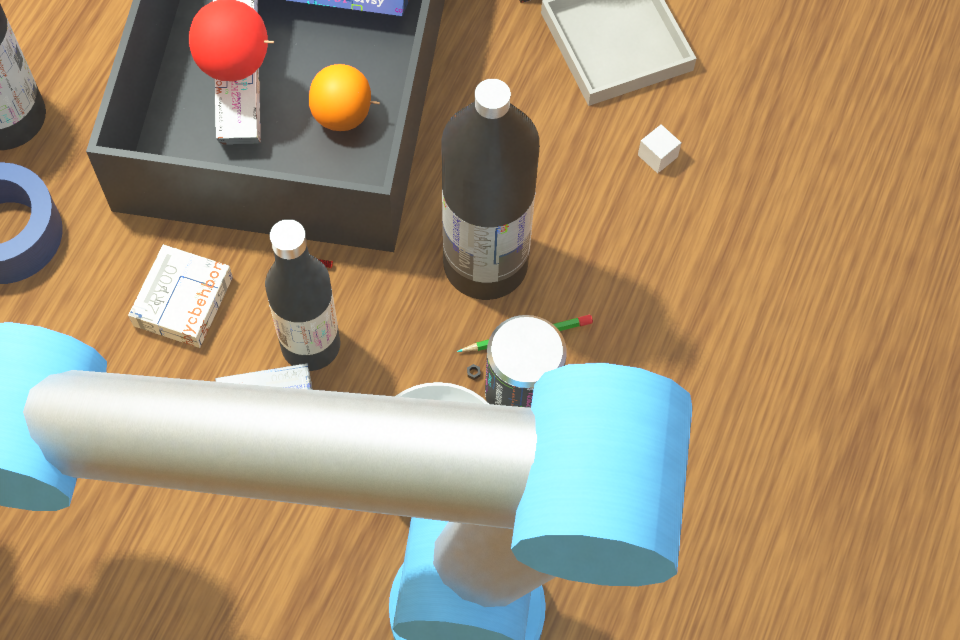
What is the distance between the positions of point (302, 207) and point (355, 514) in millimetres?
310

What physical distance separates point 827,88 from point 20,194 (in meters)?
0.870

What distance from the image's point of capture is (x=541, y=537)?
0.952m

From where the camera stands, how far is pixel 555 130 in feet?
5.331

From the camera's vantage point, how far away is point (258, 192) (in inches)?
58.55

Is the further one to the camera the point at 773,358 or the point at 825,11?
the point at 825,11

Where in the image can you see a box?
(181, 296)

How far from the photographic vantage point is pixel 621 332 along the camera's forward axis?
1.525 metres

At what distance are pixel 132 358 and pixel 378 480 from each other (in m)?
0.554

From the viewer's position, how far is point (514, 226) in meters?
1.411

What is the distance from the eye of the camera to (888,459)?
1472mm

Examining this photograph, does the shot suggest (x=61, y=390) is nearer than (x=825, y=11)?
Yes

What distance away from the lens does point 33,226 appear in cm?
151.1

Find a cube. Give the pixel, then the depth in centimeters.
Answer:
(659, 148), 158.2 centimeters

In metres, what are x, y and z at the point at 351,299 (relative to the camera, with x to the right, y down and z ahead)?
(-0.131, -0.021, 1.536)

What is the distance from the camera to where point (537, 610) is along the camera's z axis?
1.368m

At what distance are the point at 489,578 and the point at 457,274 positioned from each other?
44.6 centimetres

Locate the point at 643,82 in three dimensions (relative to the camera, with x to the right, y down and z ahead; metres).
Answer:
(0.178, -0.259, 1.640)

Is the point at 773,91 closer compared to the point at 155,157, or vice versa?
the point at 155,157
